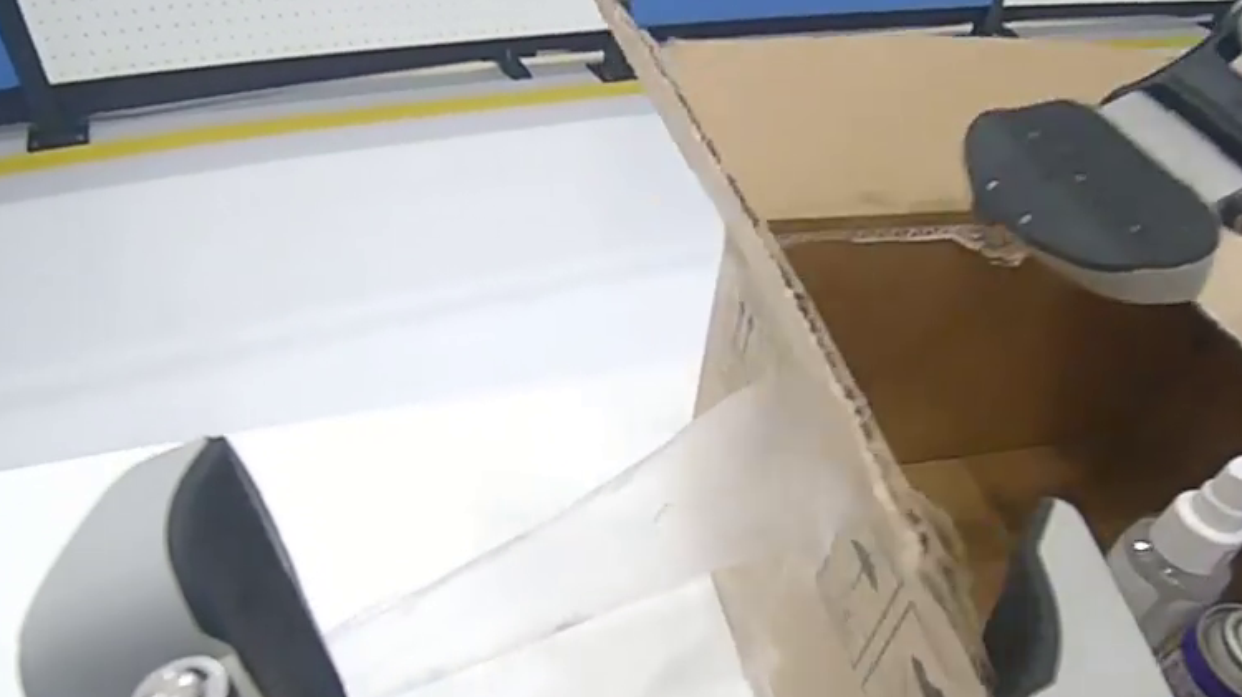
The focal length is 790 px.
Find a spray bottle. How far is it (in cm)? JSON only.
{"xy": [1171, 567], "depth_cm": 29.1}
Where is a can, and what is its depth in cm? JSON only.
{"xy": [1222, 687], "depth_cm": 26.7}
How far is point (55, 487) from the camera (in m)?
0.403
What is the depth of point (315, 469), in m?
0.425
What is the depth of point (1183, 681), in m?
0.282
